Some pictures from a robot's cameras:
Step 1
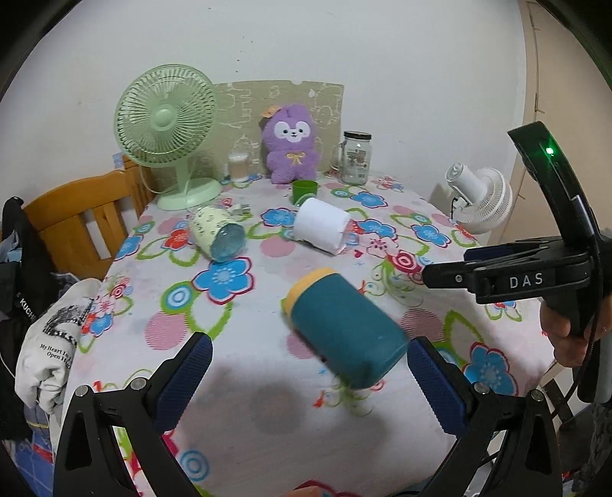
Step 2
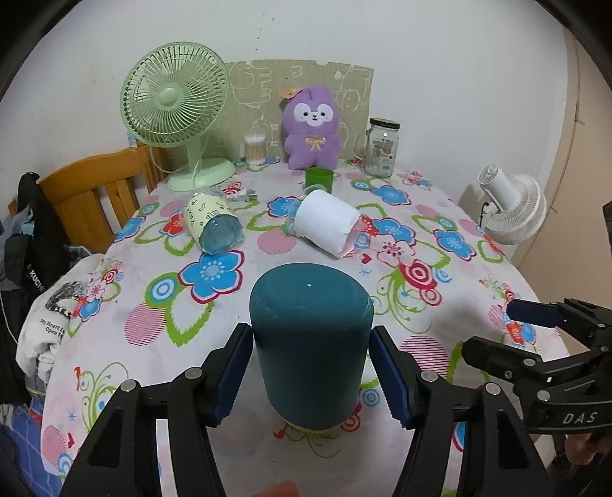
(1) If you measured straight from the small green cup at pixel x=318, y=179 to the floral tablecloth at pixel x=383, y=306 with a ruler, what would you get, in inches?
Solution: Approx. 9.9 inches.
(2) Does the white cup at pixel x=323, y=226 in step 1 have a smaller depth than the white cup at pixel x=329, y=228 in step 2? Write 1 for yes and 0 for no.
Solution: 0
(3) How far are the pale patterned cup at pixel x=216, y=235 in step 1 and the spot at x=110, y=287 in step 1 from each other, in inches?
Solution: Approx. 7.8 inches.
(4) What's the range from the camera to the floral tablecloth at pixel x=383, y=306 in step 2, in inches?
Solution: Approx. 9.5 inches.
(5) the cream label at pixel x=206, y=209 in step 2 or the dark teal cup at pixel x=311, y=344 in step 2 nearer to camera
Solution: The dark teal cup.
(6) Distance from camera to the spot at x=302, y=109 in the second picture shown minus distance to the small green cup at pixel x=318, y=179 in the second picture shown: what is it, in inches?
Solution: Approx. 2.6 inches.
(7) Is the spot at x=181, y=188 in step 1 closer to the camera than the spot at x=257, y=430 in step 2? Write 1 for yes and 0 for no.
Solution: 0
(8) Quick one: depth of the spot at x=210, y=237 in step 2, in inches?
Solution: Approx. 10.4 inches.
